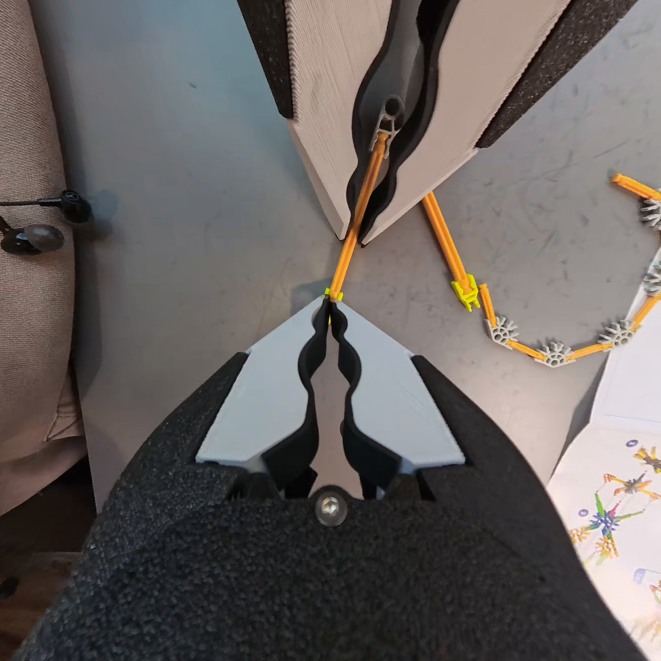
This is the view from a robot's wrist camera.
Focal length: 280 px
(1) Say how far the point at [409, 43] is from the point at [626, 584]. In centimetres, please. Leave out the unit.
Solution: 37.6
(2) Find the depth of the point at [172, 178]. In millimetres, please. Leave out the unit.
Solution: 144
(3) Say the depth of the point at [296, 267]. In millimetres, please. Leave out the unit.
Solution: 155
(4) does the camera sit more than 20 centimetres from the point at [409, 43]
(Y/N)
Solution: N
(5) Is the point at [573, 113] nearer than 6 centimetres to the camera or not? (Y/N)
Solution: N
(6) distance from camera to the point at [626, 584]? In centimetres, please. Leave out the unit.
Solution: 20.6
